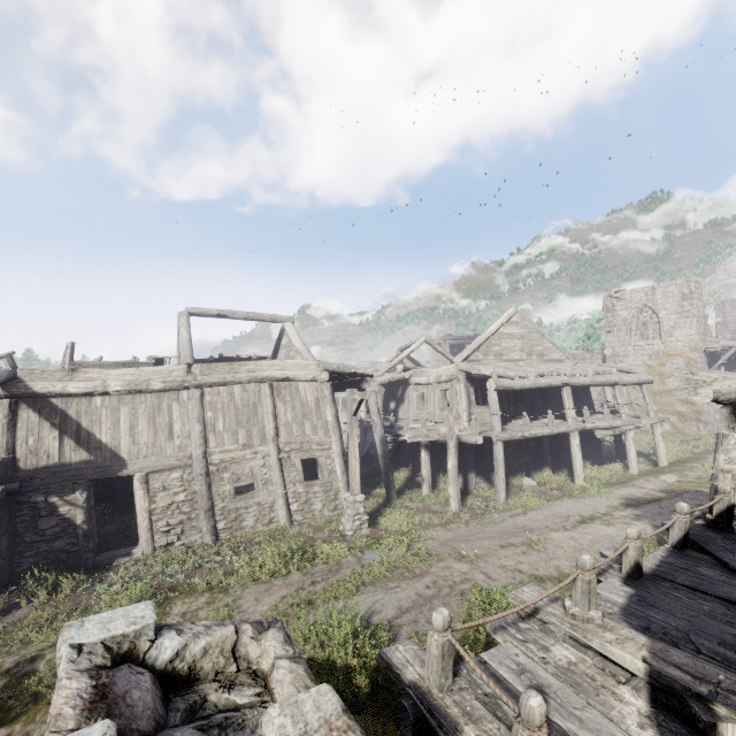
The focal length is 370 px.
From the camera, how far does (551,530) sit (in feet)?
38.5

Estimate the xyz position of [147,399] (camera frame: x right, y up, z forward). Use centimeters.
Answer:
(-707, -102, 1182)

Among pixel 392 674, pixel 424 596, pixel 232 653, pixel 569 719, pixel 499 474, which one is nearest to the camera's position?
pixel 232 653

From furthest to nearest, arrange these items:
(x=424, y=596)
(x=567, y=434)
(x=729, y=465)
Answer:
(x=567, y=434), (x=424, y=596), (x=729, y=465)

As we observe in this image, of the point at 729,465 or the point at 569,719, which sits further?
the point at 569,719

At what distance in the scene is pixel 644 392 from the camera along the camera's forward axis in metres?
20.5

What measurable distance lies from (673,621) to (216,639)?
5.39 metres

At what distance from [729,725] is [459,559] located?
7.24 metres

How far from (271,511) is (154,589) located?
4.62 meters

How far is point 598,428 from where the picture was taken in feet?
59.5

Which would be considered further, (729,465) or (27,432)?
(27,432)

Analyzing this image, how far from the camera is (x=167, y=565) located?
10367 millimetres

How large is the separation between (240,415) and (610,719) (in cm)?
1180

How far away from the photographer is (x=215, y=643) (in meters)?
2.47

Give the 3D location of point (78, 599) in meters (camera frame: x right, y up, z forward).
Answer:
(-7.01, -5.61, 8.91)

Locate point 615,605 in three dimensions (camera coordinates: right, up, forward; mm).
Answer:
(3328, -3189, 4941)

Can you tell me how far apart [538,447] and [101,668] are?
20220 millimetres

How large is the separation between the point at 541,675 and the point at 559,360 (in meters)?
19.8

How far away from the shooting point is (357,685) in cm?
598

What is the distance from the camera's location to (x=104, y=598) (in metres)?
8.84

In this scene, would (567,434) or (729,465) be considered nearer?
(729,465)

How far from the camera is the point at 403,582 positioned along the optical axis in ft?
29.4

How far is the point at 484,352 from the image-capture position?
62.9 feet
